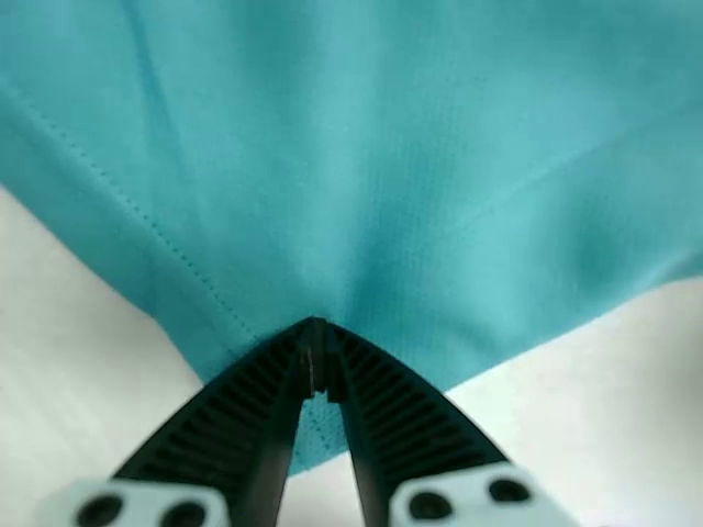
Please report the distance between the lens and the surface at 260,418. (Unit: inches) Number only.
3.7
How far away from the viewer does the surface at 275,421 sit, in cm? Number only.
9.4
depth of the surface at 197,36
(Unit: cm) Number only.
10.2
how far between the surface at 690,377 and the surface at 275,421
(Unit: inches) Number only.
4.6
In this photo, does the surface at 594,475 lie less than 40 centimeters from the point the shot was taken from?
yes
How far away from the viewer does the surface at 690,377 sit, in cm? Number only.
13.7
